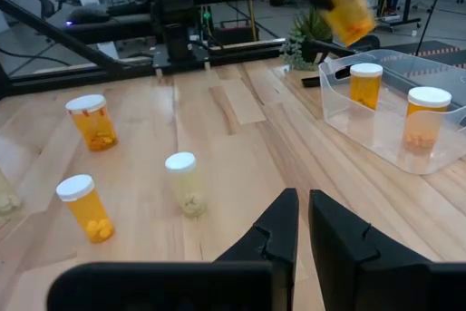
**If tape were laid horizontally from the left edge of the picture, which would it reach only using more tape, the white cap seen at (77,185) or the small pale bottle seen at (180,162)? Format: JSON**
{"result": "the small pale bottle"}

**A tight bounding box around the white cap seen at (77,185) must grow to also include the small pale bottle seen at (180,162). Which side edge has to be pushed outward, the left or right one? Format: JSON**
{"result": "right"}

